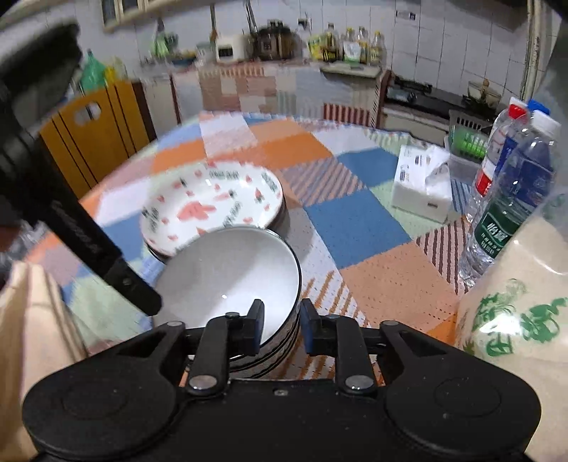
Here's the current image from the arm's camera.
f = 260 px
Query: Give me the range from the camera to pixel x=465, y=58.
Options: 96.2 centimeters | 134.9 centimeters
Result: 96.2 centimeters
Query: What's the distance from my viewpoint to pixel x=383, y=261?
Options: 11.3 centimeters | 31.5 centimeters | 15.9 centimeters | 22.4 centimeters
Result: 31.5 centimeters
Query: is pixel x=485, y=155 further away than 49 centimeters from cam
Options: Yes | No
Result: No
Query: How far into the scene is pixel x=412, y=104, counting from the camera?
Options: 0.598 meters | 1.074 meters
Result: 1.074 meters
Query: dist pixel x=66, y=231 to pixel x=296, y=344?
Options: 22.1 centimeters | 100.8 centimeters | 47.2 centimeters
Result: 22.1 centimeters
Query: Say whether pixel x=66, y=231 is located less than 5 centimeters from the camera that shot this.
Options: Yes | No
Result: No
